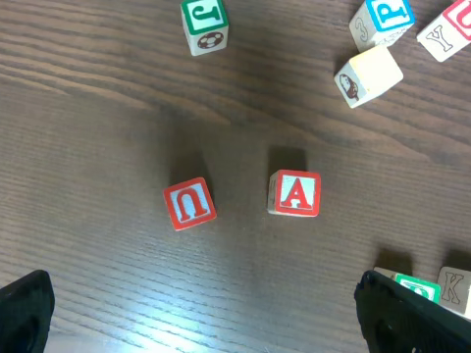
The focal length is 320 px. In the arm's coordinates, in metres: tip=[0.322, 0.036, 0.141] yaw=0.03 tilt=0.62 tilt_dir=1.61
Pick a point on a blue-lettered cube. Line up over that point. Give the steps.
Blue-lettered cube: pixel (383, 20)
Where the gripper would land: (201, 253)
Error right in the image ≈ 0.133 m
Error up in the image ≈ 0.170 m
Image right, in the arm's axes = (cos(yaw), sin(yaw)) = (cos(0.03), sin(0.03)) = (1.000, 0.030)
Image up, in the arm's axes = (-sin(yaw), cos(yaw)) = (-0.030, 1.000)
Move = error right · image right + error up · image up = 0.133 · (1.000, 0.030) + 0.170 · (-0.030, 1.000) = (0.128, 0.174) m
Target = tip + move = (0.322, 0.036) + (0.128, 0.174) = (0.450, 0.210) m
Distance to move = √(0.128² + 0.174²) = 0.216 m
Lined up already (within 0.02 m)? 0.216 ≥ 0.02, so no
